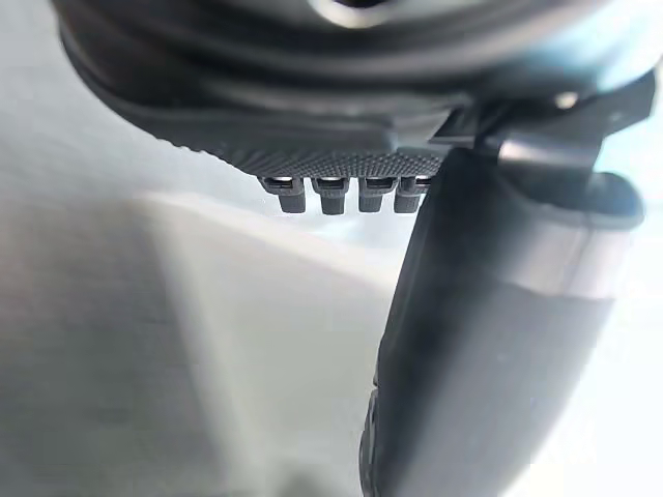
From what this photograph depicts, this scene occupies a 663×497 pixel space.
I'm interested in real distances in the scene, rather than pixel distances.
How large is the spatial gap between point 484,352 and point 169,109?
0.063 m

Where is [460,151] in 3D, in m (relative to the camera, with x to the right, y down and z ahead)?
(0.018, -0.018, 0.049)

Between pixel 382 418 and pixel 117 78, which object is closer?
pixel 117 78

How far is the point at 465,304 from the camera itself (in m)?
0.050

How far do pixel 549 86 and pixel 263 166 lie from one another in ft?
0.177

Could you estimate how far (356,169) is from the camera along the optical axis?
65 mm

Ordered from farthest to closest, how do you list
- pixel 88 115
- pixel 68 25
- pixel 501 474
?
1. pixel 88 115
2. pixel 501 474
3. pixel 68 25

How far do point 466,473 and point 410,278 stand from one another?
0.041 m

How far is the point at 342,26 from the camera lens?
3.6 cm

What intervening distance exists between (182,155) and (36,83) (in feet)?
0.204

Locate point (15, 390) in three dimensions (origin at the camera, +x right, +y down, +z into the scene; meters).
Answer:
(-0.182, 0.069, 0.163)

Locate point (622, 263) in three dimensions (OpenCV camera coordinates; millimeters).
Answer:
(38, 0, 43)

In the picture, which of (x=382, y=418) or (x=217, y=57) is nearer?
(x=217, y=57)

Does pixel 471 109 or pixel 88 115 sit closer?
pixel 471 109

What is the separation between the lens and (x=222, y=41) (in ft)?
0.125

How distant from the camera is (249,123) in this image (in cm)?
4.9

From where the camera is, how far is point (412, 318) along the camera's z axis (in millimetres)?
60

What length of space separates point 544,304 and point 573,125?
0.025 meters

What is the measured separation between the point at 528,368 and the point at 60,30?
84mm

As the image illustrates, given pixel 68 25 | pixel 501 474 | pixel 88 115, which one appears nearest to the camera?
pixel 68 25

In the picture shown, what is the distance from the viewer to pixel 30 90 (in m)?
0.129

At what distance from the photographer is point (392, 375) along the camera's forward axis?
67 mm

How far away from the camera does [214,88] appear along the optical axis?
0.044 meters
